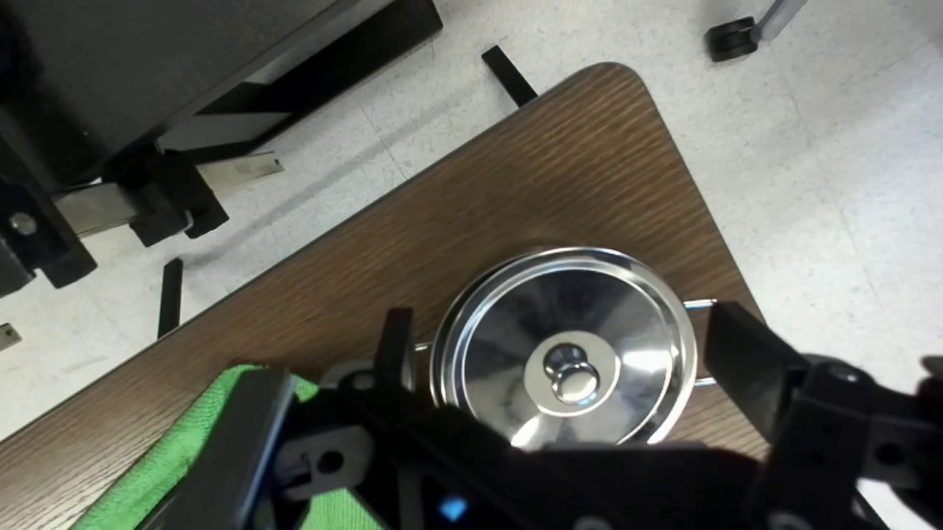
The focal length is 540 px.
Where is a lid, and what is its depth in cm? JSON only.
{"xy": [516, 317], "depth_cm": 20.9}
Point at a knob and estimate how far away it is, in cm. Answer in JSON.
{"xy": [575, 380], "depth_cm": 20.8}
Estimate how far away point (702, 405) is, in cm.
25.3
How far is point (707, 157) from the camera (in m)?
0.911
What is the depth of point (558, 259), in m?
0.204
